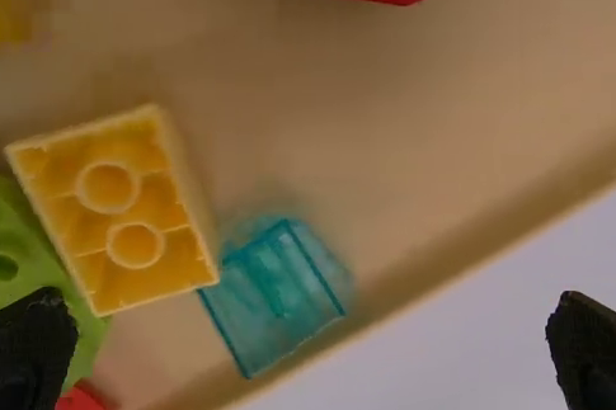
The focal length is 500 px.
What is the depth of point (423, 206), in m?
0.150
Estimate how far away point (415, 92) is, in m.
0.136
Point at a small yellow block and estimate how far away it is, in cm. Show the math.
Location: (112, 202)
Edges: (89, 122), (142, 304)
Apparent size = √((142 − 89)² + (304 − 122)²) = 190 px
True size ≈ 4.5 cm
Distance = focal length × true size ÷ apparent size = 500 × 4.5 ÷ 190 = 11.8 cm
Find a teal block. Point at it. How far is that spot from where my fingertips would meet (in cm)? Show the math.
Where the fingertips would meet: pixel (309, 318), depth ≈ 9.5 cm
Teal block: pixel (276, 295), depth ≈ 13.3 cm
Forward = object depth − fingertip depth = 13.3 − 9.5 = 3.8 cm
Right of the fingertips ≈ -0.9 cm
Down from the fingertips ≈ 0.8 cm
Distance = √(forward² + right² + down²) = √(3.8² + (-0.9)² + 0.8²) = 4.0 cm
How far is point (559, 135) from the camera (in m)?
0.148
